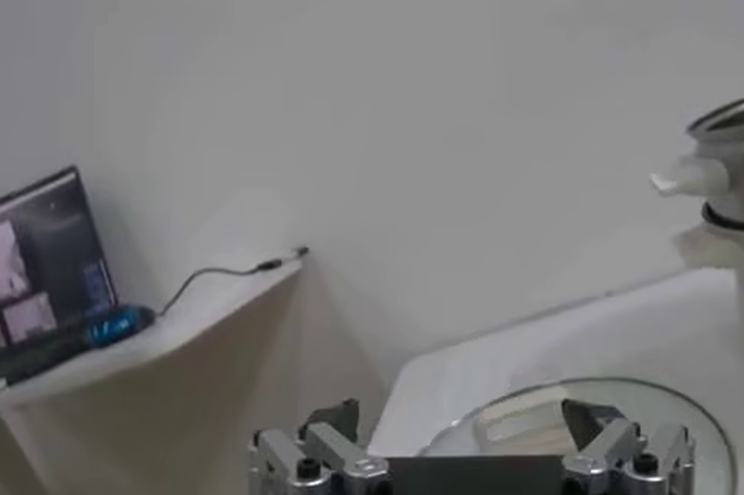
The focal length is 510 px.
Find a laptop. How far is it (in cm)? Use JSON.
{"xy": [22, 276], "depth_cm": 82.0}
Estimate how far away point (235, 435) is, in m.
0.908
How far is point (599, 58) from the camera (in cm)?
65.5
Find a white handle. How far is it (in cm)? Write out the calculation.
Pixel: (696, 177)
Edges: (650, 176), (727, 176)
Span in the image = 727 - 650 = 77 px
Real span ~ 5.9 cm
Depth = focal length * real span / span in the image = 510 * 5.9 / 77 = 39.1 cm
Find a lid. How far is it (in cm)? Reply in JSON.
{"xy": [517, 426], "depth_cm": 42.5}
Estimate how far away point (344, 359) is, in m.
0.831
